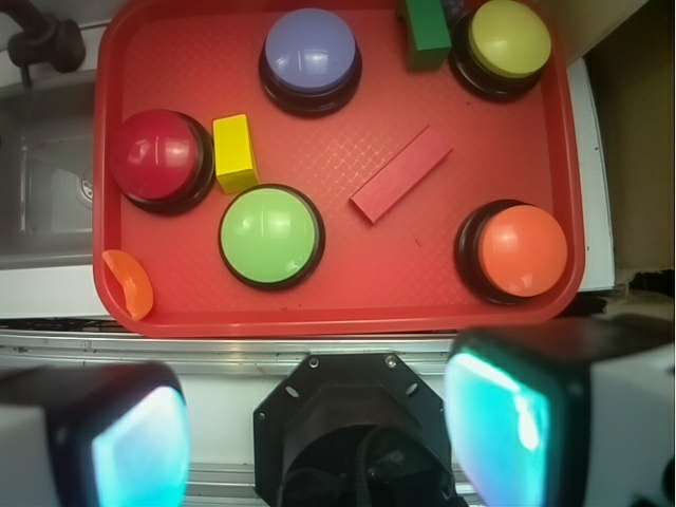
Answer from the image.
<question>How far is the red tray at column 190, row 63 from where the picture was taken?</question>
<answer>approx. 300 mm</answer>
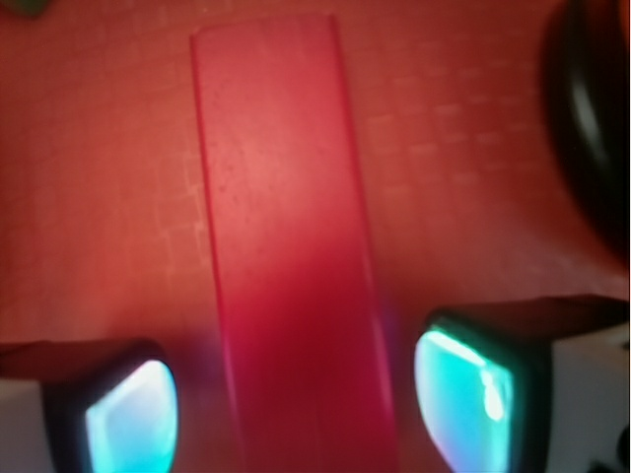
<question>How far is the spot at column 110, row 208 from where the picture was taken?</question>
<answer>approx. 90 mm</answer>
